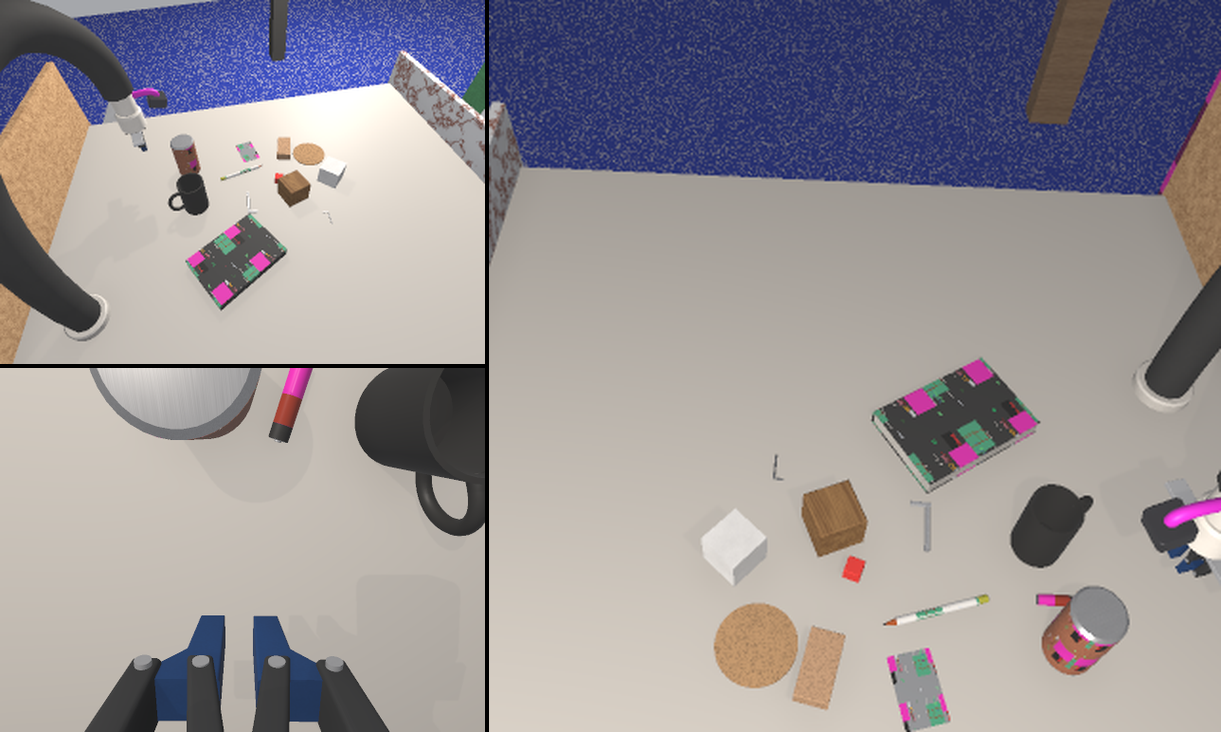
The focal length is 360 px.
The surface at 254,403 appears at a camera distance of 24.6 centimeters.
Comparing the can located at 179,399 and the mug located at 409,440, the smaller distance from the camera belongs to the can.
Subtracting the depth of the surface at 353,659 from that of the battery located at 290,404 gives -7.5 centimeters.
